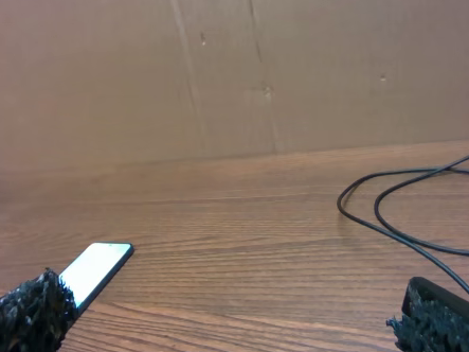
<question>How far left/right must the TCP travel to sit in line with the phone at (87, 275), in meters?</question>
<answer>0.189 m to the left</answer>
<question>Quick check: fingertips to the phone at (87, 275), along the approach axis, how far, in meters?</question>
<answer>0.256 m</answer>
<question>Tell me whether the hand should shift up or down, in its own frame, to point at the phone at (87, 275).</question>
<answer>down</answer>
